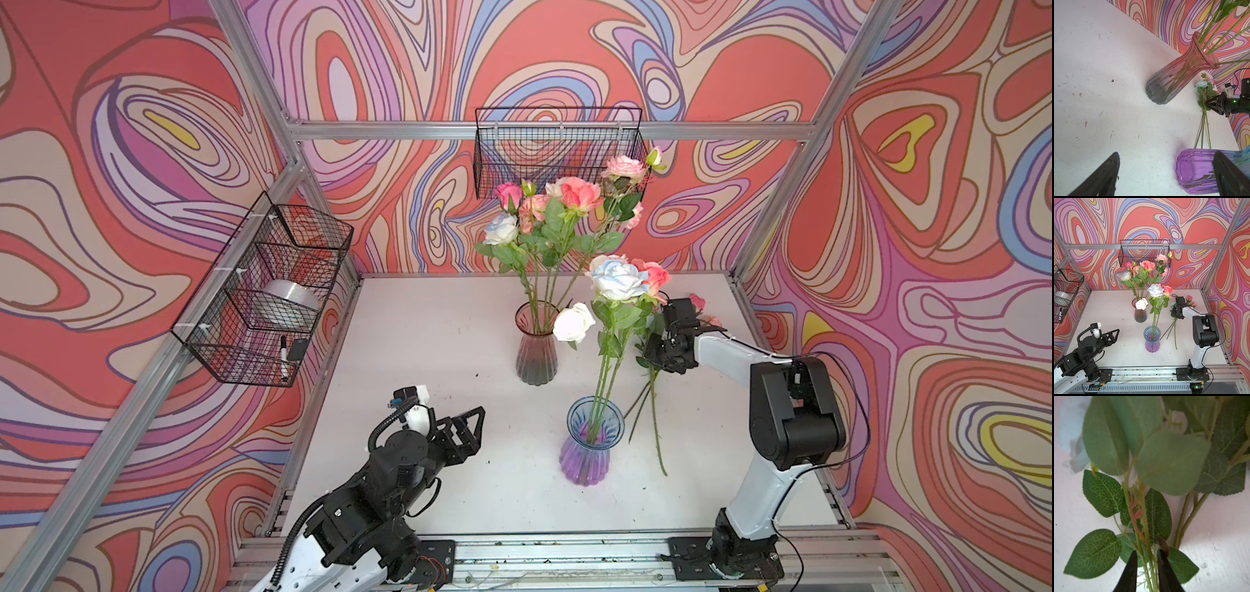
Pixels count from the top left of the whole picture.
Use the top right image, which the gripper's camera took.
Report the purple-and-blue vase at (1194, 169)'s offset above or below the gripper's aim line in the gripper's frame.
0.19 m down
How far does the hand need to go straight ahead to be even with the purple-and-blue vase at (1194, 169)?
Approximately 0.11 m
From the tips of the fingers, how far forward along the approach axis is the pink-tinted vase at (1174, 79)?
Approximately 0.23 m
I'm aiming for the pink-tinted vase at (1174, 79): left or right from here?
Right
